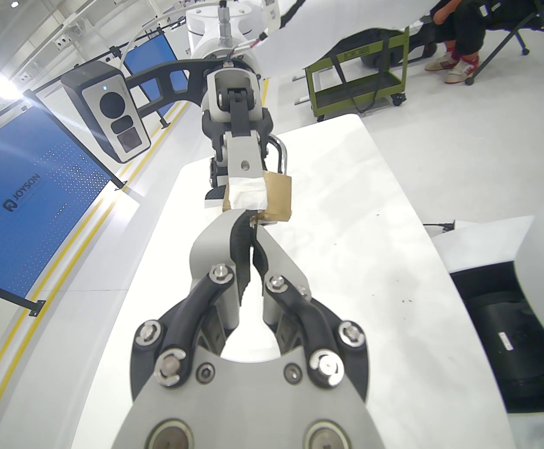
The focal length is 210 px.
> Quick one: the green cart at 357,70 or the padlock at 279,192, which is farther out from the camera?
The green cart is further away.
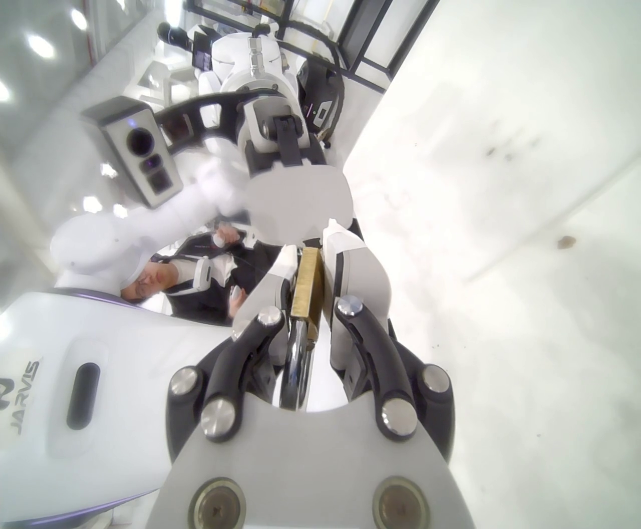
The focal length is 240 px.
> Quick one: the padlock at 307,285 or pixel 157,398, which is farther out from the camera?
Pixel 157,398 is further away.
